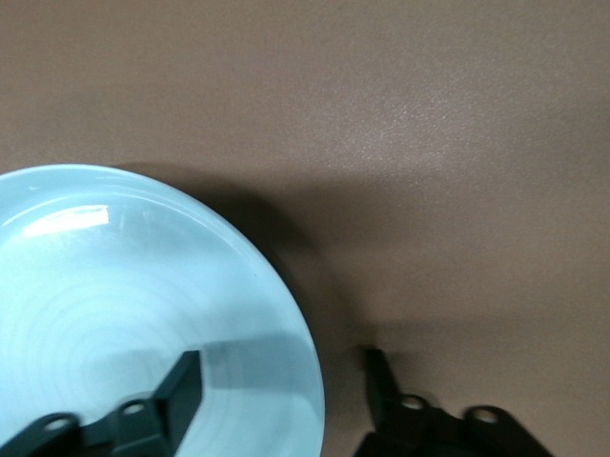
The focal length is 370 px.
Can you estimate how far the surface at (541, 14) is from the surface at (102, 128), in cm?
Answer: 17.3 cm
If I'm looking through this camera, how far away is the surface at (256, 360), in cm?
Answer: 15.5 cm
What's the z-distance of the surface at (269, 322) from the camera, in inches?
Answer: 5.9 in
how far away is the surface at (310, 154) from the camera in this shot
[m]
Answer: 0.145 m
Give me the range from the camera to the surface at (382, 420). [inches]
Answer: 4.3 in
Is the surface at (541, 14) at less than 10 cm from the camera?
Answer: no
